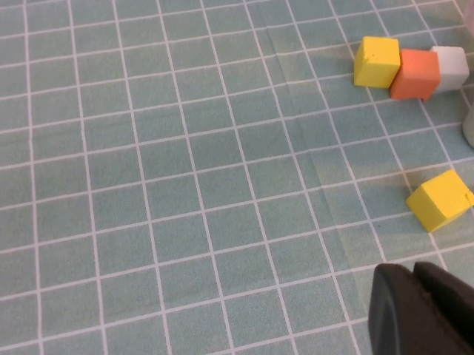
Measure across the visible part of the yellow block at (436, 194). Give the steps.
True size ~ 3.7 cm
Edge pixels: (426, 181), (454, 218)
Size in the image = sqrt((454 - 426)**2 + (218 - 181)**2) = 46 px
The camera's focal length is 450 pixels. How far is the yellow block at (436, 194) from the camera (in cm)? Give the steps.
Depth = focal length * true size / size in the image = 450 * 3.7 / 46 = 36.2 cm
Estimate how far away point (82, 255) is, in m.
0.383
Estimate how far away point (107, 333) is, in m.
0.357
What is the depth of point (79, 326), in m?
0.358
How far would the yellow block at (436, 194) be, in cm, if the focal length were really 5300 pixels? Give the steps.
Depth = focal length * true size / size in the image = 5300 * 3.7 / 46 = 426.3 cm
